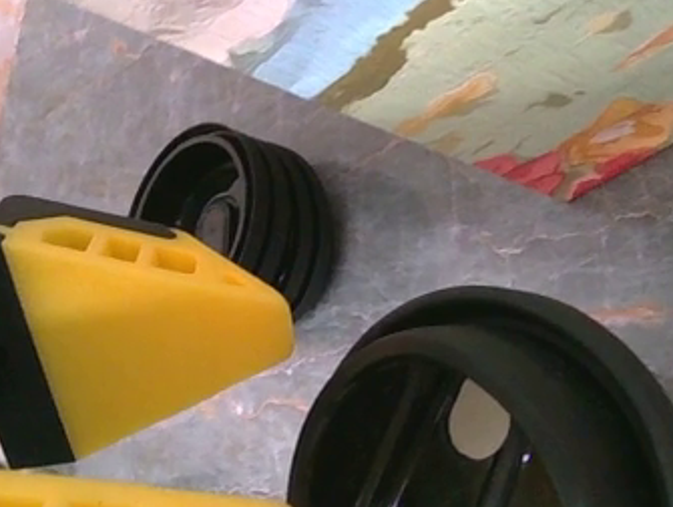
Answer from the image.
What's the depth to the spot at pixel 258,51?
Approximately 6.7 in.
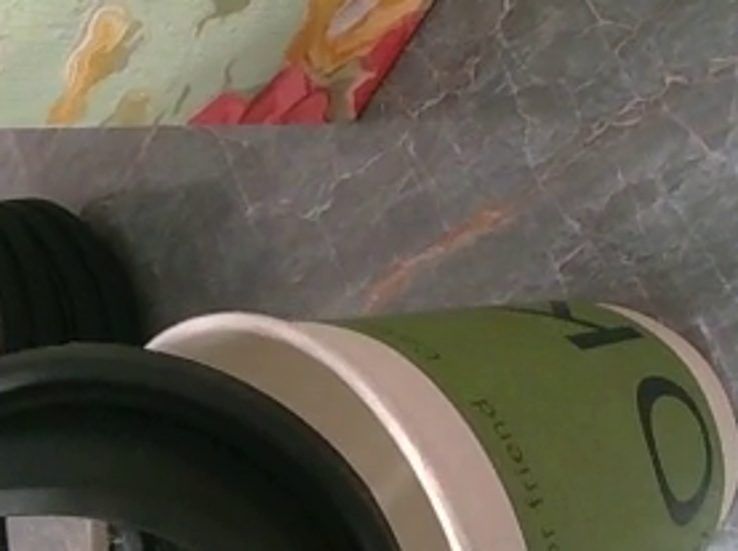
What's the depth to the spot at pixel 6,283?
Approximately 12.0 in.
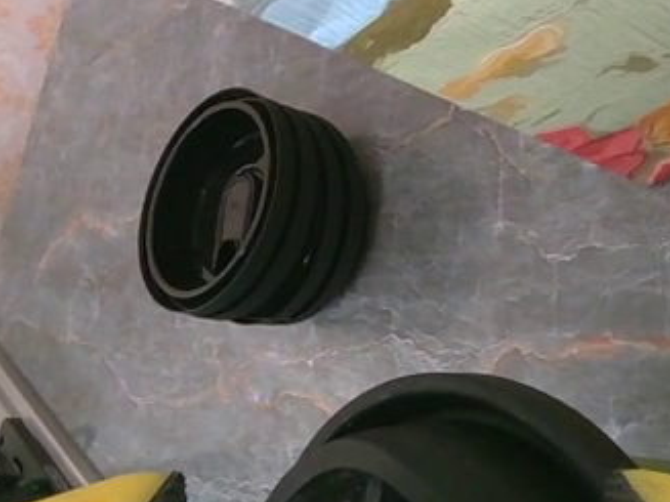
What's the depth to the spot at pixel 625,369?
Approximately 9.1 in.
